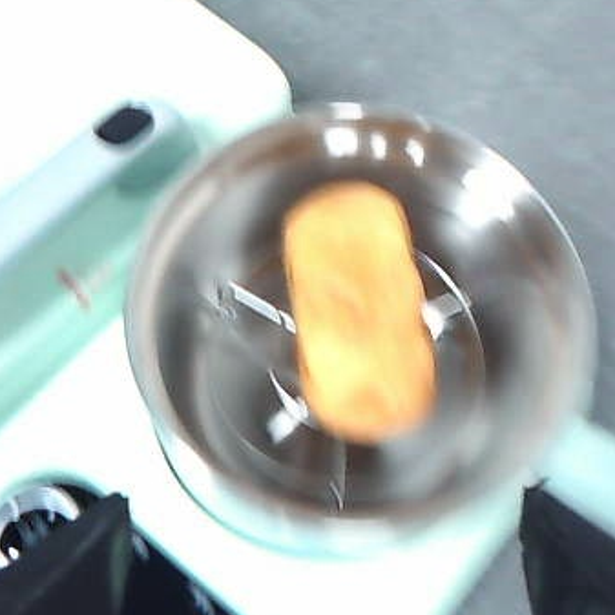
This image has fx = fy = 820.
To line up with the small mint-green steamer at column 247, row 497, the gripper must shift left.
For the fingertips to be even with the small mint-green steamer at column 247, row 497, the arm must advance 10.2 centimeters.
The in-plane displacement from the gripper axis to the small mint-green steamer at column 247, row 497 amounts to 2.3 centimeters left and 6.4 centimeters down.
